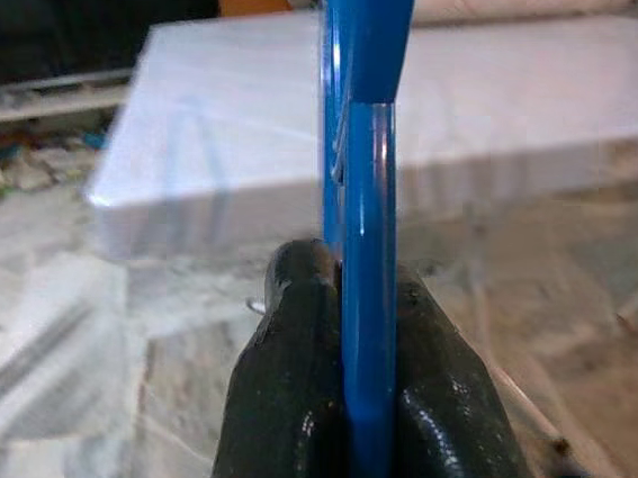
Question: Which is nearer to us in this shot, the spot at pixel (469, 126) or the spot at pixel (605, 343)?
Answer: the spot at pixel (469, 126)

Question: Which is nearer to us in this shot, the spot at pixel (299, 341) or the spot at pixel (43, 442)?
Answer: the spot at pixel (299, 341)

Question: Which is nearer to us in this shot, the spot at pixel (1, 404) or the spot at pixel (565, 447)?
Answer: the spot at pixel (565, 447)

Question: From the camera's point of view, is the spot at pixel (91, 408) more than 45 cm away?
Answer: yes

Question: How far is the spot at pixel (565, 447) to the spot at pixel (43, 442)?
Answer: 102.2 cm

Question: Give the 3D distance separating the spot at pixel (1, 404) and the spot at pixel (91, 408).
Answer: 20.9 cm

